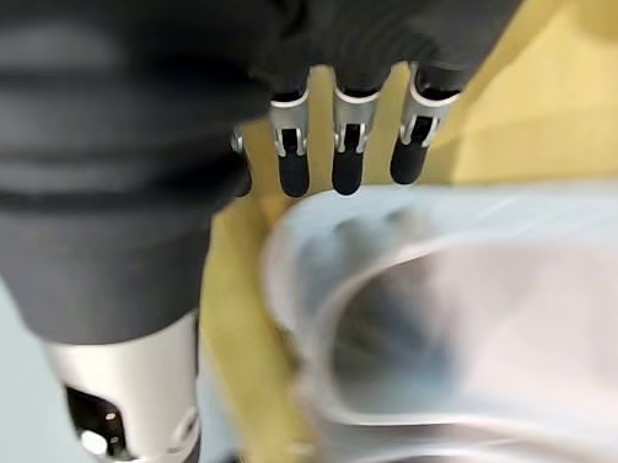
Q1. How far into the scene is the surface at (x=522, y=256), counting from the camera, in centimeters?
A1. approximately 18.0 cm

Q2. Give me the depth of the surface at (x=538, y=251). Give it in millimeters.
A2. approximately 177 mm

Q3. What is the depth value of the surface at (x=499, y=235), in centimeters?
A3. approximately 18.2 cm

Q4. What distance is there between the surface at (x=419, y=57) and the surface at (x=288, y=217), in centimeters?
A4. approximately 14.4 cm

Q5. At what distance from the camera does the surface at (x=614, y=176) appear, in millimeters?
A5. approximately 146 mm

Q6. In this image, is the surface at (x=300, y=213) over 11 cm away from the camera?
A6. yes

